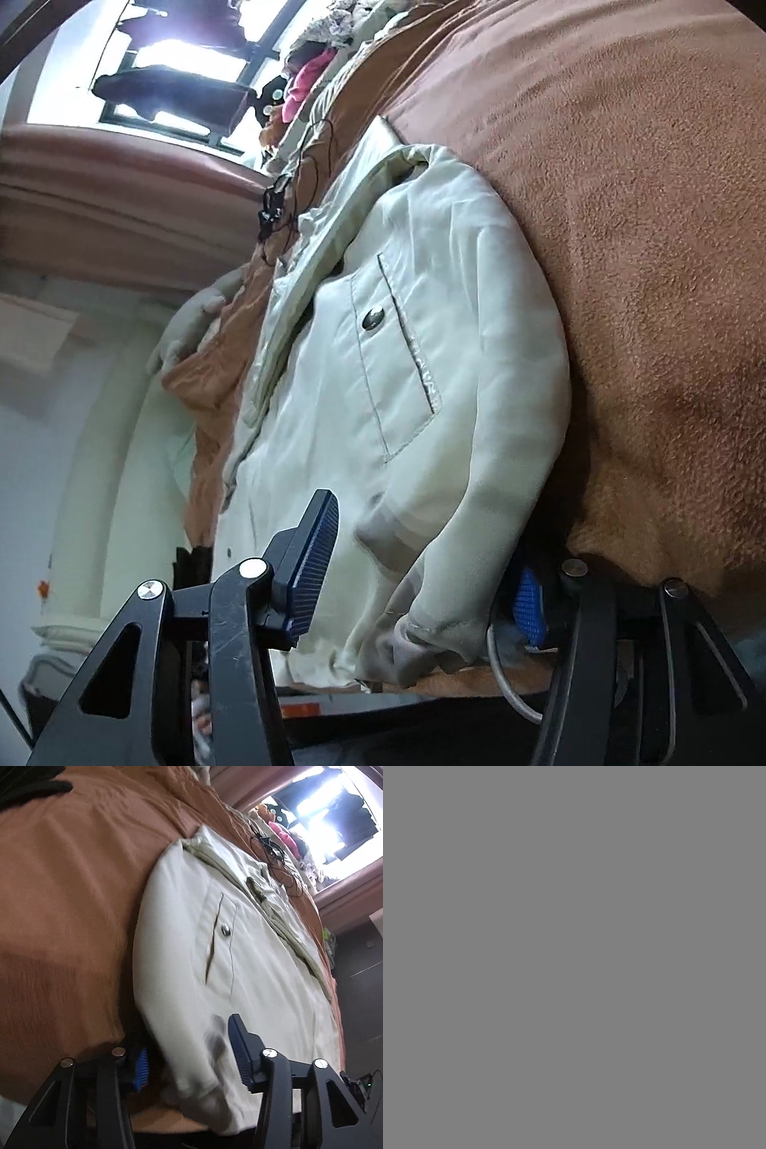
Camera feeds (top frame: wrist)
(1) How far is pixel (217, 241) from where the picture was taken, in metres?
Solution: 1.639
(2) Is pixel (123, 494) set back farther from the camera than pixel (542, 521)?
Solution: Yep
(3) If you measured straight from the cover seen at (698, 267) to the ribbed cuff seen at (402, 642) with a ruler, what would you get, in metres?
Solution: 0.141
(4) Where along the depth axis is the cover seen at (698, 267), counting from the camera, in metres?
Solution: 0.066
(5) What's the distance from my viewpoint to the ribbed cuff seen at (402, 642), in metres?
Solution: 0.091
